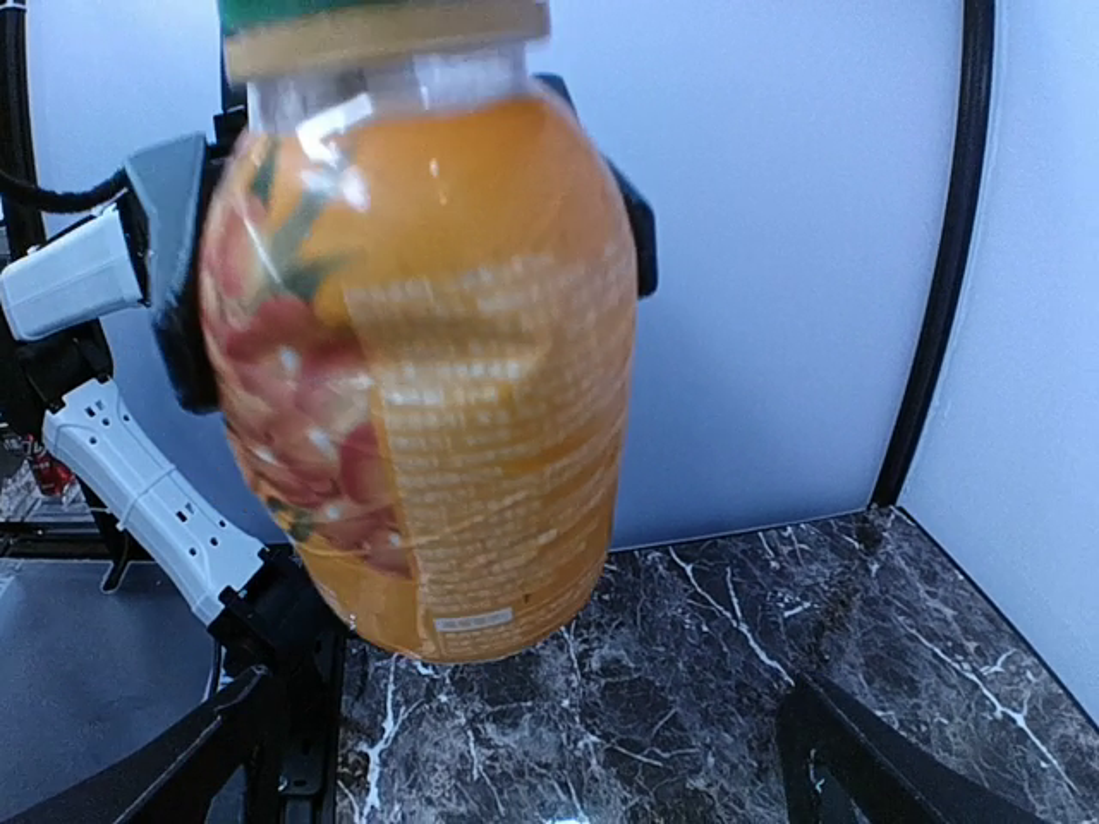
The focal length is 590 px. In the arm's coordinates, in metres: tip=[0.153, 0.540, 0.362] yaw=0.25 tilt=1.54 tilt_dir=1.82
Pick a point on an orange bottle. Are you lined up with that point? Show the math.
Orange bottle: at (418, 278)
Going straight down, the gripper lands at: (535, 712)
Offset right in the image: about -0.015 m
Offset up in the image: about 0.000 m
Image right, in the arm's axes = (cos(yaw), sin(yaw)) = (cos(0.25), sin(0.25)) = (0.969, 0.247)
Image up, in the arm's axes = (-sin(yaw), cos(yaw)) = (-0.247, 0.969)
Move = offset right * image right + offset up * image up = -0.015 * (0.969, 0.247) + 0.000 * (-0.247, 0.969) = (-0.015, -0.004) m
Target = tip + move = (0.153, 0.540) + (-0.015, -0.004) = (0.138, 0.536) m
Distance to move = sqrt((-0.015)^2 + (-0.004)^2) = 0.016 m
Lined up (within 0.02 m)? 0.016 < 0.02, so yes
